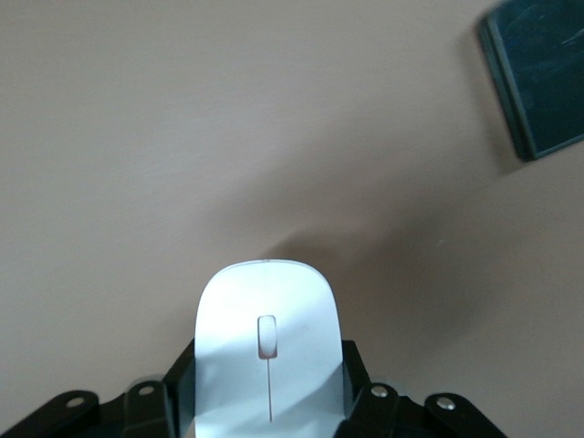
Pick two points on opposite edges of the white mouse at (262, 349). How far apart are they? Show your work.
Actual span ≈ 5.8 cm
Edges: (194, 350), (340, 348)
Apparent span = √((340 - 194)² + (350 - 348)²) = 146 px
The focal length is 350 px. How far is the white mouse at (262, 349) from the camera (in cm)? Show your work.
Depth = focal length × actual span / apparent span = 350 × 5.8 / 146 = 13.9 cm
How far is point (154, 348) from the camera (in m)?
0.221
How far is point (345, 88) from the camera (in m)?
0.199
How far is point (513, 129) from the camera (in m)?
0.202
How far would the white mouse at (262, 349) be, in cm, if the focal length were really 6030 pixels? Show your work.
Depth = focal length × actual span / apparent span = 6030 × 5.8 / 146 = 239.5 cm
